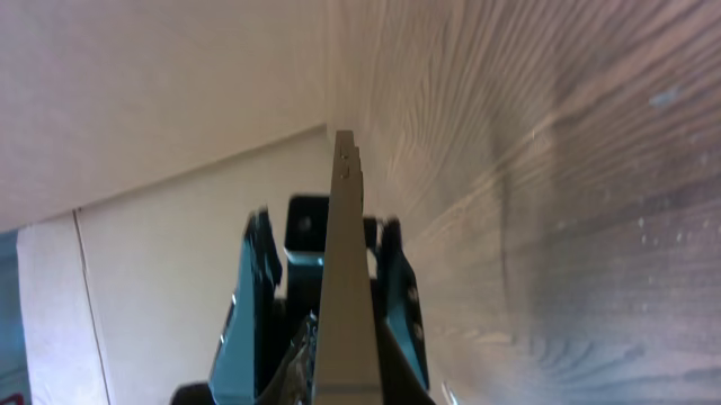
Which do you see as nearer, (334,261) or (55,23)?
(334,261)

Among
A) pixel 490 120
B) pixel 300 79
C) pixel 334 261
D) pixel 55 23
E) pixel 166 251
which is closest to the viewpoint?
pixel 334 261

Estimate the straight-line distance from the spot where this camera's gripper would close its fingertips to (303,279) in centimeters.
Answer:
11.5

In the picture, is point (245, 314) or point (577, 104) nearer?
point (245, 314)

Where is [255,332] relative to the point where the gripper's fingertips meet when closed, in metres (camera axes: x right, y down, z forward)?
(-0.041, 0.018, 0.053)

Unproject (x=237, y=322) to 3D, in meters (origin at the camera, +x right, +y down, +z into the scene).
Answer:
(-0.047, 0.048, 0.144)

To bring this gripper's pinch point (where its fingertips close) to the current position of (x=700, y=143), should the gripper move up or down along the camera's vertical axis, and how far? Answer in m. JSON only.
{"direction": "up", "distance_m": 0.061}

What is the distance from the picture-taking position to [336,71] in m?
0.668

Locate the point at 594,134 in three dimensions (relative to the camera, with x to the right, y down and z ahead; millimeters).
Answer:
(142, -40, 217)

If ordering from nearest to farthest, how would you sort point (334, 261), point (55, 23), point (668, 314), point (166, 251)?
point (334, 261) → point (668, 314) → point (55, 23) → point (166, 251)

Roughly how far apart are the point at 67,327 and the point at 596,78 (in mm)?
1054

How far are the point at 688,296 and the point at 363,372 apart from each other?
0.229 m

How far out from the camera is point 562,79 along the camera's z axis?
22.3 centimetres

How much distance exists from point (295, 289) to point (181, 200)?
837mm

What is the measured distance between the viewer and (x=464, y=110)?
1.100ft

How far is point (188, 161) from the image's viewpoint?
84.4cm

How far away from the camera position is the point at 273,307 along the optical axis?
0.636 feet

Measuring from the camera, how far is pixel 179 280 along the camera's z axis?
0.861 metres

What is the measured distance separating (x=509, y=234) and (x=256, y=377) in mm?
271

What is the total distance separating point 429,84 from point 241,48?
36.6 centimetres

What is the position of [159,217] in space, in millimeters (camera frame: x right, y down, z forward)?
(-495, 42, 910)

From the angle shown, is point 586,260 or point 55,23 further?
point 55,23

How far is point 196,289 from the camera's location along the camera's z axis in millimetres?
857

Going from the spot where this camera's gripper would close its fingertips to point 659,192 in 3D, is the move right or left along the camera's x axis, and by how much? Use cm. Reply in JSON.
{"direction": "right", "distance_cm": 16.2}

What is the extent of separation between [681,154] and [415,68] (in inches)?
10.42

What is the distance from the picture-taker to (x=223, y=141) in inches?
32.78

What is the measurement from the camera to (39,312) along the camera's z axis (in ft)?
2.691
